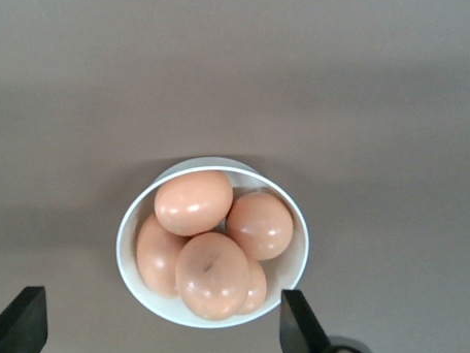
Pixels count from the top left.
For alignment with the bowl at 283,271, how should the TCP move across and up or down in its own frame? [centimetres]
Right 7.1 centimeters / down 3.0 centimeters.
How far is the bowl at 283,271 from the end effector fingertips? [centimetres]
12.1 centimeters.
